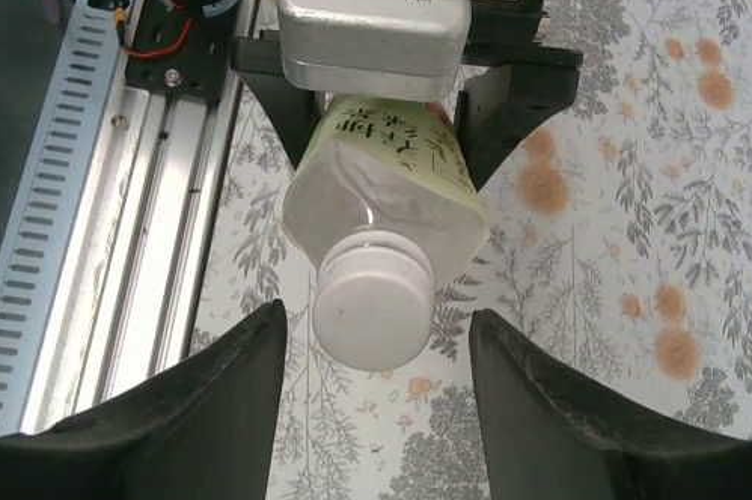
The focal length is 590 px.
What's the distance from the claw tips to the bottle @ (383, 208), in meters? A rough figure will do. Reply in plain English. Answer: The straight-line distance between the gripper tips and the bottle @ (383, 208) is 0.04 meters.
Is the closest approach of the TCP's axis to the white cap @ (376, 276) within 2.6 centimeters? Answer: yes
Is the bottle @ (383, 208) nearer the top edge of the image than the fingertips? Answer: Yes.
